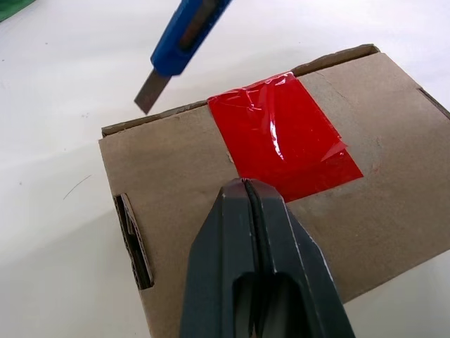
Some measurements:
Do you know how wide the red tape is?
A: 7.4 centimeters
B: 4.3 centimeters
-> B
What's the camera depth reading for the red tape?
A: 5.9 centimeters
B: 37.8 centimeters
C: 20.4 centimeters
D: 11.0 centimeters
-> D
